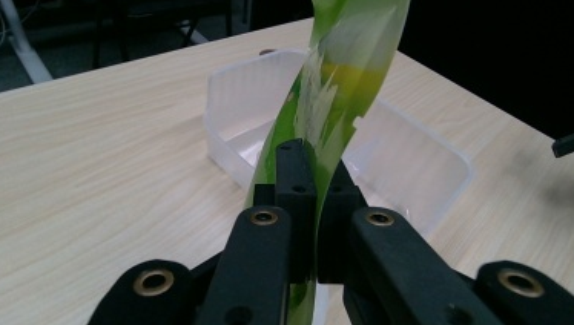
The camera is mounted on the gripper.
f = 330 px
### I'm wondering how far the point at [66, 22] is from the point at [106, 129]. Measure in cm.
They're about 174.0 cm apart.

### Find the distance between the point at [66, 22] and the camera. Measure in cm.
Somewhere near 167.5 cm.

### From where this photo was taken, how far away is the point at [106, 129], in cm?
That's 36.6 cm.

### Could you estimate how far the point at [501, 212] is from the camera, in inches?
The point at [501, 212] sits about 15.6 in away.

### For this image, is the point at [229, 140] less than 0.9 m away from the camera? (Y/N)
Y

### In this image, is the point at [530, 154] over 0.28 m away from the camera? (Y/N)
Y

